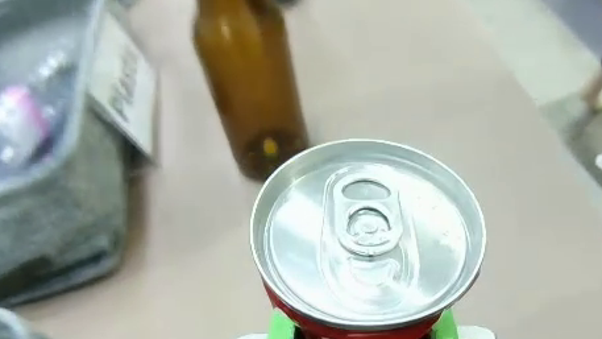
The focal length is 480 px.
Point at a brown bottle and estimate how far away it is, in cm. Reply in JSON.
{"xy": [240, 40], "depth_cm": 23.6}
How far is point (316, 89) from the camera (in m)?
0.373
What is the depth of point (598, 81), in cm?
143.2
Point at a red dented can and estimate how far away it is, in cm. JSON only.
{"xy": [369, 231], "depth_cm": 10.7}
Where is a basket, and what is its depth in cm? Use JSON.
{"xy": [29, 236], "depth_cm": 23.2}
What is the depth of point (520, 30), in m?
1.812
